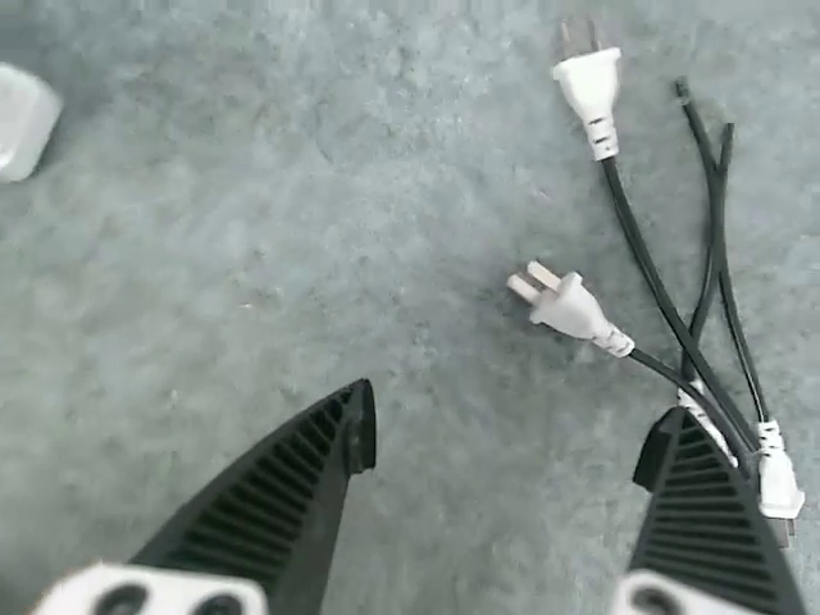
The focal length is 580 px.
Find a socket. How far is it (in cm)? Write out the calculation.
Location: (23, 122)
Endpoints: (31, 73), (31, 173)
Apparent span = 173 − 73 = 100 px
True span ≈ 3.2 cm
Distance = focal length × true span ÷ apparent span = 580 × 3.2 ÷ 100 = 18.6 cm
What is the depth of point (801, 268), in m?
0.261
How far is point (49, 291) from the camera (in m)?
0.200
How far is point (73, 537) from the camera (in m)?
0.206
